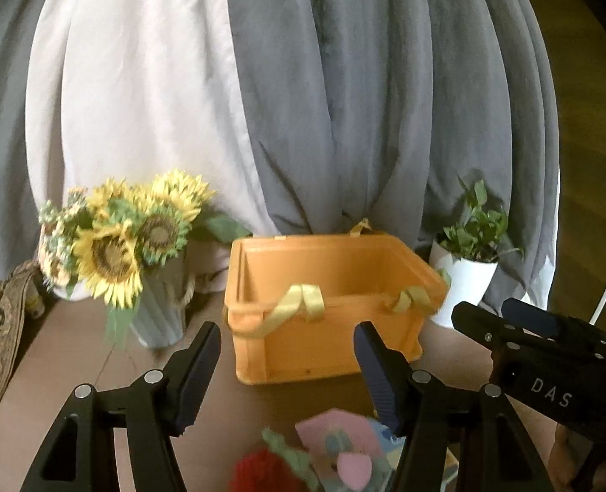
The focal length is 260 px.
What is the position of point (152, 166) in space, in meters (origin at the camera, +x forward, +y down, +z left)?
(0.392, -0.144, 0.262)

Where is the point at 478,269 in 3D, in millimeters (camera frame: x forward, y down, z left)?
(369, 35, -299)

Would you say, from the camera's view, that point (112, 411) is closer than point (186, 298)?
Yes

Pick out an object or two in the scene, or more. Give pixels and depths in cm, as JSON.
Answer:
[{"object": "orange bin", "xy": [324, 310], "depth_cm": 27.7}, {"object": "red plush strawberry", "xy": [262, 482], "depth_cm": 15.9}, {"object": "pink cloth book", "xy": [341, 442], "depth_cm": 23.7}, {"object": "white potted plant", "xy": [466, 268], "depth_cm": 37.7}]

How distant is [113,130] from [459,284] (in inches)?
25.52

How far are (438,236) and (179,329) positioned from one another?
50.3cm

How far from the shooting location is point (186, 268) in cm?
36.5

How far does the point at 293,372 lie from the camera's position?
13.12 inches

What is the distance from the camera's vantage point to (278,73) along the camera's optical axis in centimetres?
35.7

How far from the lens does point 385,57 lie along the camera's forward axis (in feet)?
1.256

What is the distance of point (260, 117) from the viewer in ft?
1.403

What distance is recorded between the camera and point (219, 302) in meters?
0.496

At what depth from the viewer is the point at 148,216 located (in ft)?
0.840

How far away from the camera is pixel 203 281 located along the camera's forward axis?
519 millimetres

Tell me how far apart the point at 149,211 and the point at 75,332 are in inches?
13.97

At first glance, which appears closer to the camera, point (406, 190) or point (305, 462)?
point (305, 462)

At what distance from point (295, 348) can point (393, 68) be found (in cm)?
49.7
